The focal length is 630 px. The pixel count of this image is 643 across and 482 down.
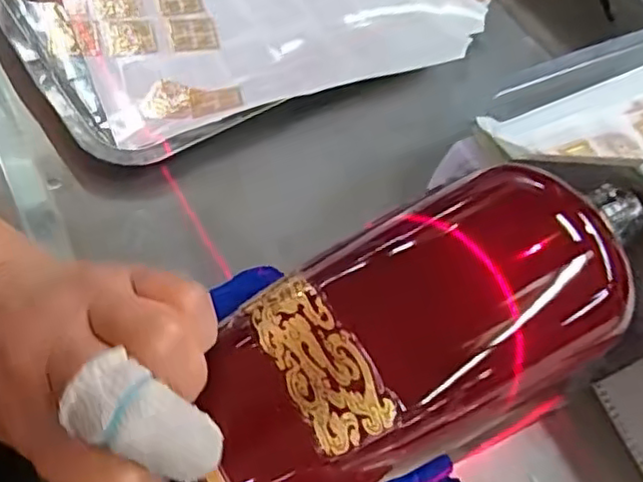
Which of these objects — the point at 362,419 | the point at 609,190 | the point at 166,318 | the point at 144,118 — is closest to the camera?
the point at 166,318

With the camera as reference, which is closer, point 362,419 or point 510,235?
point 362,419

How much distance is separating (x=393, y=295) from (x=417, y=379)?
31 mm

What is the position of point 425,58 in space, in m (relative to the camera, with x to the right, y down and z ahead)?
(0.062, -0.119, 0.441)

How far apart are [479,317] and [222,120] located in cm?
21.2

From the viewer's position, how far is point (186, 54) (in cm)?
43.5

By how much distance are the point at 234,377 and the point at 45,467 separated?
0.07m

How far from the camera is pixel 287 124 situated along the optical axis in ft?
1.40

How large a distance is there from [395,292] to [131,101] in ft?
0.79

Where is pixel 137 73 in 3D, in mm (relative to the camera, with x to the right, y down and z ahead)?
(-126, -113, 414)

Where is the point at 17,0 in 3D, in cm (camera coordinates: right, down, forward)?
(-21.3, -16.8, 41.3)

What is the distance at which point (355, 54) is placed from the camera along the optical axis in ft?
1.43

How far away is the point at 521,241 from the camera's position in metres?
0.25

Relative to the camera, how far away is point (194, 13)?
1.507 feet

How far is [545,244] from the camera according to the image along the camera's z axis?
249 millimetres

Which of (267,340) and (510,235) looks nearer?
(267,340)

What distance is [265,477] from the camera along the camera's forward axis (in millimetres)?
218

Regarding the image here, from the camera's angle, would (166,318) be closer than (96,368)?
No

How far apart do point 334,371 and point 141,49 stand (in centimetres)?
30.5

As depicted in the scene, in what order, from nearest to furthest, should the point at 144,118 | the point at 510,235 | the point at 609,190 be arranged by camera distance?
the point at 510,235 < the point at 609,190 < the point at 144,118

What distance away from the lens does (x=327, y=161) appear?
1.388 feet

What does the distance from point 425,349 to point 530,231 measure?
5.7cm

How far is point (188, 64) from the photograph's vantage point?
42.9 centimetres
